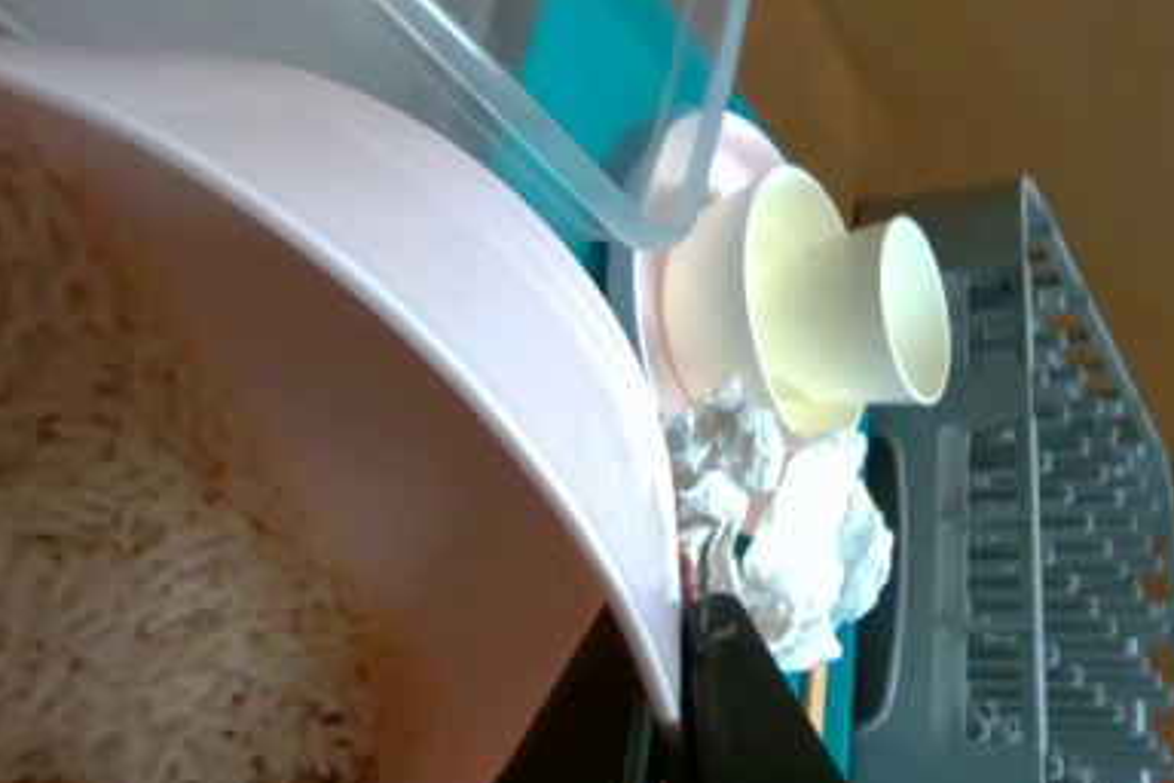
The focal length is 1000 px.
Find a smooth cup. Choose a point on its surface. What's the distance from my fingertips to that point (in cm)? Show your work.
Where the fingertips would meet: at (665, 633), depth: about 9.5 cm
Smooth cup: at (851, 319), depth: about 38.0 cm
Ahead = object depth - fingertip depth = 38.0 - 9.5 = 28.5 cm
Right of the fingertips: about 6.8 cm
Down from the fingertips: about -1.9 cm
Straight-line distance = sqrt(ahead^2 + right^2 + down^2) = sqrt(28.5^2 + 6.8^2 + (-1.9)^2) = 29.4 cm
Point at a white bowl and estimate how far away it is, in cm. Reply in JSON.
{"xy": [478, 503], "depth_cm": 11.9}
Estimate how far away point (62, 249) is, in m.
0.108
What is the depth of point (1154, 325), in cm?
90.5
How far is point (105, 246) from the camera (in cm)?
10.9
